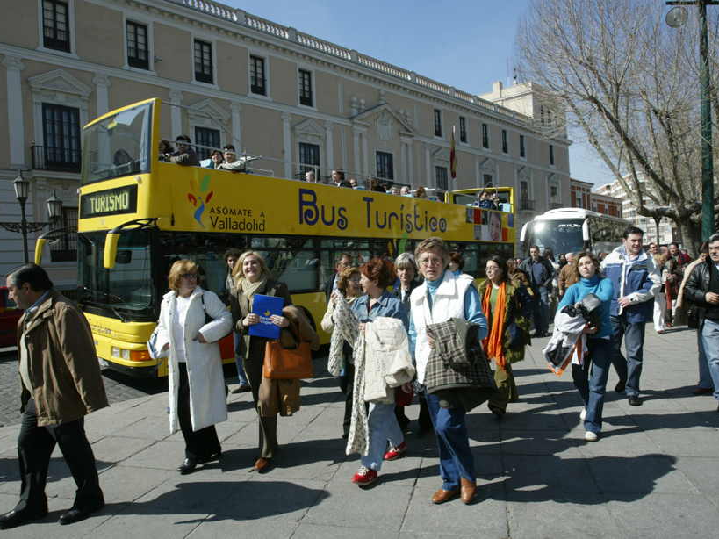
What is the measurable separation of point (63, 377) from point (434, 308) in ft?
7.91

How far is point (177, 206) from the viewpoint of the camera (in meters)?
6.72

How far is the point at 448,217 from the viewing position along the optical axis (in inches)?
489

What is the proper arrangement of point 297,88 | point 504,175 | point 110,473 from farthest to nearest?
1. point 504,175
2. point 297,88
3. point 110,473

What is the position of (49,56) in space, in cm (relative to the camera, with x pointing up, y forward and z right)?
(750, 1846, -1091)

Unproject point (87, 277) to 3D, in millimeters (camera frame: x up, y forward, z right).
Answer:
(-114, 7171, -3725)

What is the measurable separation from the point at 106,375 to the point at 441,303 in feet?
21.2

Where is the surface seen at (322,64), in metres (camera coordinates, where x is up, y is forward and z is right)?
(10.56, 26.82, -1.89)

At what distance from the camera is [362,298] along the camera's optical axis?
13.1 ft

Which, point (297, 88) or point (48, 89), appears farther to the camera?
point (297, 88)

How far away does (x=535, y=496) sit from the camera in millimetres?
3367

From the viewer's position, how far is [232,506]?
11.3 feet

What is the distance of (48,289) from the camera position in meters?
3.49

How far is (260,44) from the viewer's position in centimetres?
2424

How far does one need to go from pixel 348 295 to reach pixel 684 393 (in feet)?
12.7

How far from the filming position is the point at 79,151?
63.1 ft

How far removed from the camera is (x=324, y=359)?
877cm

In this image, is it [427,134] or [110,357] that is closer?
[110,357]

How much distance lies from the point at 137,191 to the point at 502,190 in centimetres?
1273

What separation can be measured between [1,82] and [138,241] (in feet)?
51.5

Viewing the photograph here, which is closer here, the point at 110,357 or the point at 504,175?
the point at 110,357

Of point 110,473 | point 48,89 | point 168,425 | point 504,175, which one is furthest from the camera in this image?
point 504,175

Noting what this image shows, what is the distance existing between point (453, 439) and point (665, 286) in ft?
29.7
